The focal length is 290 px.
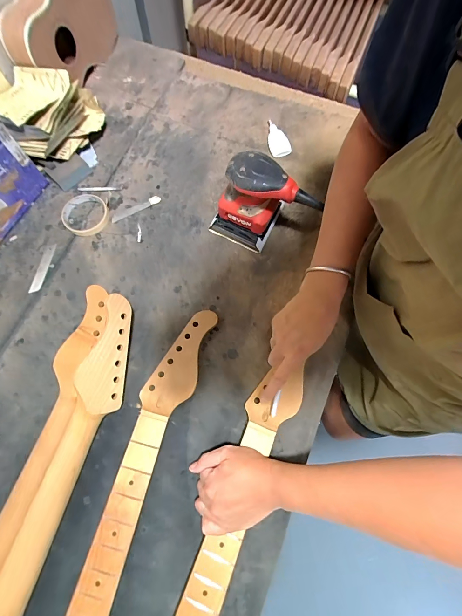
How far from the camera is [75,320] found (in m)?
0.483

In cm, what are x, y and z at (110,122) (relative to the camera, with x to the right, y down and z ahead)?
(-25.4, -38.9, 59.9)

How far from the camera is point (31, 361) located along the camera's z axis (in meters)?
0.459

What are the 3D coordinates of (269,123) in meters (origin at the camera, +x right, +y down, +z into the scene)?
(0.084, -0.399, 0.618)

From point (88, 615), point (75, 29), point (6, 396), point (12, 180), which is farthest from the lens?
point (75, 29)

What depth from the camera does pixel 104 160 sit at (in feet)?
1.933

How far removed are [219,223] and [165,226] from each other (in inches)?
4.10

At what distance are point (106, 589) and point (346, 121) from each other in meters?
0.906

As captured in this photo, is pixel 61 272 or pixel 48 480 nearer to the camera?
pixel 48 480

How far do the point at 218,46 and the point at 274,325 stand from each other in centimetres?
83.2

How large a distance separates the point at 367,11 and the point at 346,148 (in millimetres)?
849

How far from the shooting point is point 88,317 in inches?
18.01

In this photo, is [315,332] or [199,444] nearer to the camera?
[315,332]

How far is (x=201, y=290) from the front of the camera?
51.2 centimetres

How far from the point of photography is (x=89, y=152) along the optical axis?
570 millimetres

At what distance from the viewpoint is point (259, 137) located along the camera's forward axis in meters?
0.617

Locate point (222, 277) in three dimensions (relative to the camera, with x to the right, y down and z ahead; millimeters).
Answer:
(-16, -55, 519)

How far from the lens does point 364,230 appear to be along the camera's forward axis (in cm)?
37.9

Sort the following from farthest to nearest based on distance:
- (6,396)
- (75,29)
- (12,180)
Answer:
1. (75,29)
2. (12,180)
3. (6,396)

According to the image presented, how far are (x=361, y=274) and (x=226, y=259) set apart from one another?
0.235 meters

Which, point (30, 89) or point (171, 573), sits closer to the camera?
point (171, 573)

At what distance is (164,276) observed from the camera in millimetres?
519

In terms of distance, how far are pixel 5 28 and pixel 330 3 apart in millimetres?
906
